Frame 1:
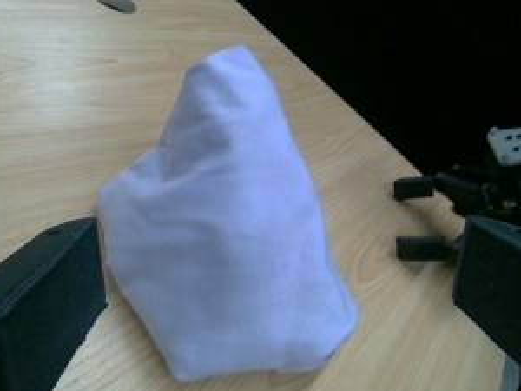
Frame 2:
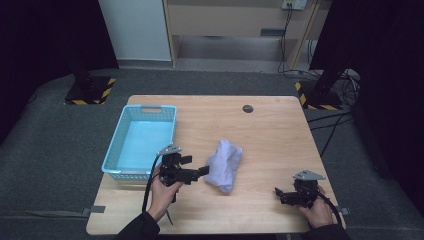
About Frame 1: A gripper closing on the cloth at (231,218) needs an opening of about 10.5 centimeters.
